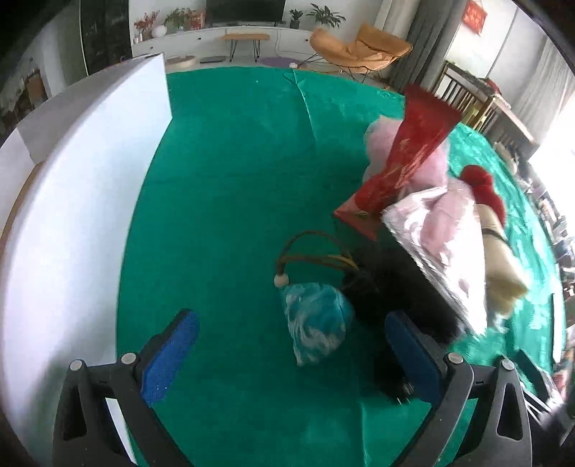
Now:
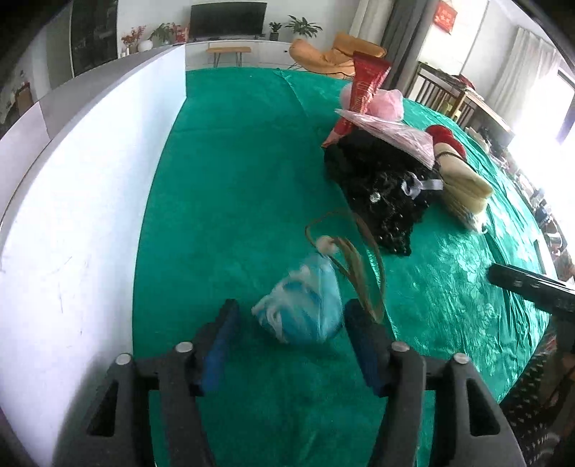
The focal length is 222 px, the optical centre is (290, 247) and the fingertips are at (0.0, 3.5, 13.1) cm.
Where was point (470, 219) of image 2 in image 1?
[494, 316]
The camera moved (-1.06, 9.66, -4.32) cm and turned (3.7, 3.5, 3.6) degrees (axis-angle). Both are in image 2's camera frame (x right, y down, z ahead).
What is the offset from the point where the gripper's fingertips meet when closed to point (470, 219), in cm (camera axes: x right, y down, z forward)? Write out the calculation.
Same point in image 1: (494, 316)
Lens distortion: too large to triangulate
Depth ~ 18.8 cm
Right of the camera ~ 20.4 cm
Down from the camera ~ -3.1 cm
From the fingertips = (right, down, depth) - fingertips = (20.4, -3.1, 18.8) - (0.0, 3.5, 13.1) = (20.4, -6.6, 5.7) cm
Is that point where the fingertips would close? no
